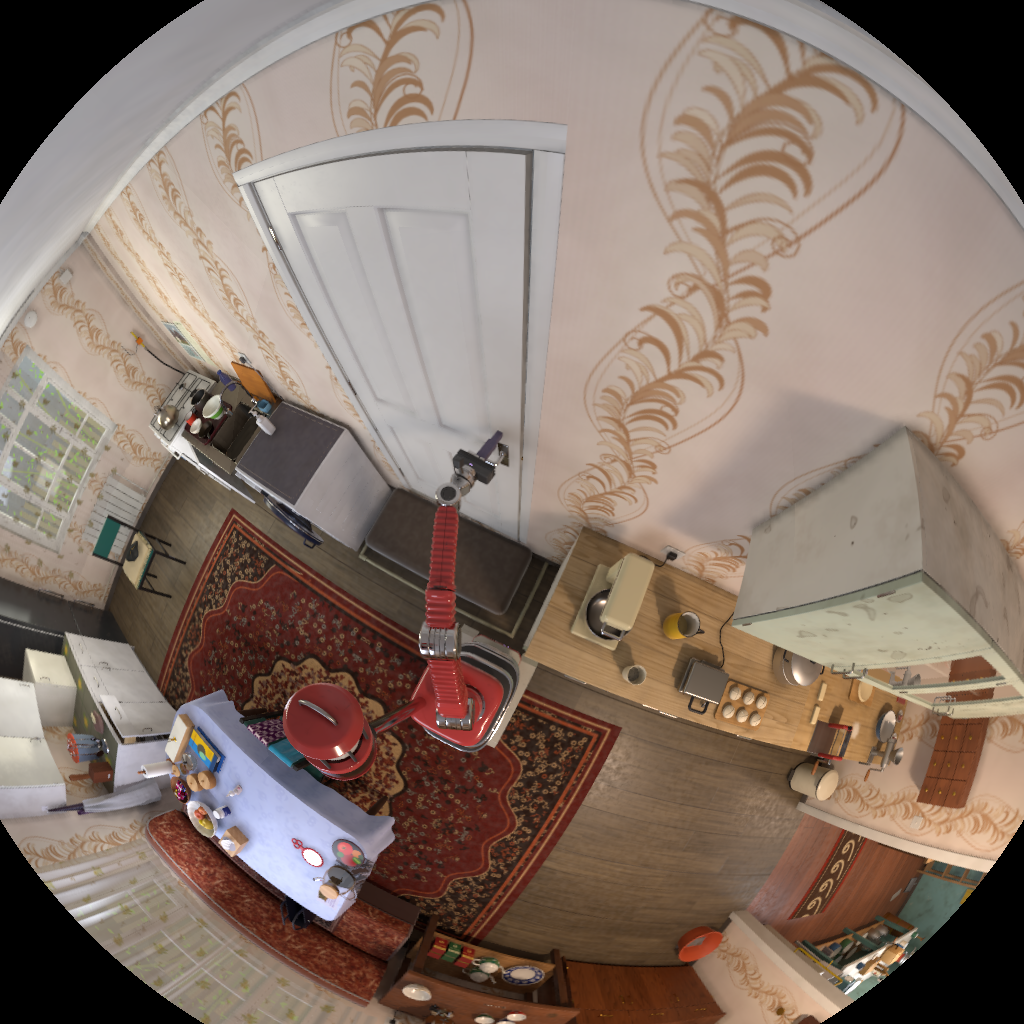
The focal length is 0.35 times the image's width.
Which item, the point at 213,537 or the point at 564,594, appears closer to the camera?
the point at 564,594

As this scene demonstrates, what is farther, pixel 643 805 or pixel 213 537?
pixel 213 537

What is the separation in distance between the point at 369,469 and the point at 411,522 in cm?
43.5

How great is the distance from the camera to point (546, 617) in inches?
54.59

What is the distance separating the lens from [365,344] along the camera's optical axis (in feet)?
3.374

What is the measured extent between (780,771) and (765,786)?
0.171m

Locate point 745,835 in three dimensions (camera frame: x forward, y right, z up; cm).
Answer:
(152.1, 178.3, -247.0)

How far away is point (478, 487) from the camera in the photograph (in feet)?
5.638

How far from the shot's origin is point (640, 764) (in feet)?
6.035

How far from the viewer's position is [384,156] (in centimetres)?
39.5

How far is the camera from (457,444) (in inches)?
54.68

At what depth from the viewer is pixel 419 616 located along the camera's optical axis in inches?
87.17

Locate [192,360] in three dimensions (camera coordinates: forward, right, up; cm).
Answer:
(209.1, -282.7, 134.0)

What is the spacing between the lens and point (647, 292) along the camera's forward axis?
0.497 m

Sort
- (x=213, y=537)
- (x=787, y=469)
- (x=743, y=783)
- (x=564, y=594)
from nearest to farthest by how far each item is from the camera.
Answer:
(x=787, y=469), (x=564, y=594), (x=743, y=783), (x=213, y=537)

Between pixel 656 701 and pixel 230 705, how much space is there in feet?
7.649

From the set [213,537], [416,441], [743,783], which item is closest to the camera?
[416,441]

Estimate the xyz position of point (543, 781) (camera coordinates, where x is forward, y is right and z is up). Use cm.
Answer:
(181.9, 19.8, -169.5)

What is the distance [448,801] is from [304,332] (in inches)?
103.99

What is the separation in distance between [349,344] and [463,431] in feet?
1.737

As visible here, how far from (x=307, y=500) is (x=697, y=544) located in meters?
1.795

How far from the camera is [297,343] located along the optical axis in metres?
1.163

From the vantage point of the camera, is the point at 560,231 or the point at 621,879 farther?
the point at 621,879
